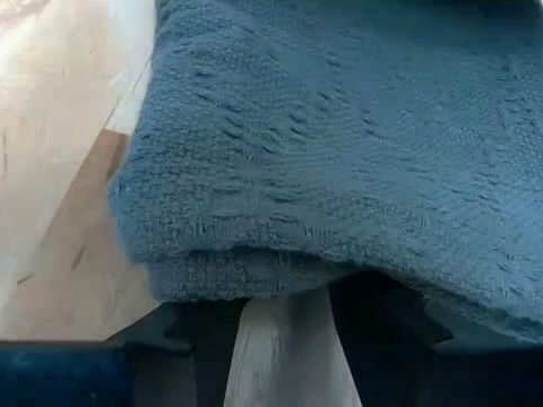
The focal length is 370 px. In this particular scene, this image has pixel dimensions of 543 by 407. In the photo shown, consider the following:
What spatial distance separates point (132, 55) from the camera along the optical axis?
122 millimetres

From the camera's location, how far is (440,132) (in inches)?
4.61

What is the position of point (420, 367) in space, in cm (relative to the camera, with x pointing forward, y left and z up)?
(6.1, -2.5, -2.7)

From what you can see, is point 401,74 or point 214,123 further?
point 401,74

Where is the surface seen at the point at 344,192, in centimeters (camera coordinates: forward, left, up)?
(9.5, -1.8, 0.3)

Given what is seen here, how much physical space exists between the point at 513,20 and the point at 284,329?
141 millimetres

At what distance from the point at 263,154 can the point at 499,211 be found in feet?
0.237

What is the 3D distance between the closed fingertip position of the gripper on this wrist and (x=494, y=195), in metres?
0.065

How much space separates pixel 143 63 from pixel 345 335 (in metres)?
0.105

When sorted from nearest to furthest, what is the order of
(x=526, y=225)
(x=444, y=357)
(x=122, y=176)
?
(x=444, y=357) → (x=122, y=176) → (x=526, y=225)

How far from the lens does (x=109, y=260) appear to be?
0.094 meters

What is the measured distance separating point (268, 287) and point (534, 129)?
10.7 centimetres

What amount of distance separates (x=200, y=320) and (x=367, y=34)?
0.110 m

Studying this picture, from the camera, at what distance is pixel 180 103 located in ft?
0.297

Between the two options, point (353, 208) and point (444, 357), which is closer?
point (444, 357)

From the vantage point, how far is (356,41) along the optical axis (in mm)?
124

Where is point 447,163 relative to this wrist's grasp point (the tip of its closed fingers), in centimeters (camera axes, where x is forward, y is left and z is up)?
(0.3, -4.8, 3.2)

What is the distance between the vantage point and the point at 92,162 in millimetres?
103

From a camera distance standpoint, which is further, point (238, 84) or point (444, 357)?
point (238, 84)

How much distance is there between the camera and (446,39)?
135 millimetres

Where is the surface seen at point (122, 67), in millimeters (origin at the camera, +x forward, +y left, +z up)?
(119, 49, 45)

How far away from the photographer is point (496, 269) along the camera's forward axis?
9.9cm

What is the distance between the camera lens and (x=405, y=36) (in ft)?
0.429

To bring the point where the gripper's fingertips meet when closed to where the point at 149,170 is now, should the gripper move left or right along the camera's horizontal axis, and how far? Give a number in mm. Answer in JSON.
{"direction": "left", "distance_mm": 32}

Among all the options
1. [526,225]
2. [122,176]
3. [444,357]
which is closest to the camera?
[444,357]

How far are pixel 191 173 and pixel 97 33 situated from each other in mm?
77

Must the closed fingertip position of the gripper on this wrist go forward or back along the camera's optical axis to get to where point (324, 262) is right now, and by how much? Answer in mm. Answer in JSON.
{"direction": "back", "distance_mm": 22}
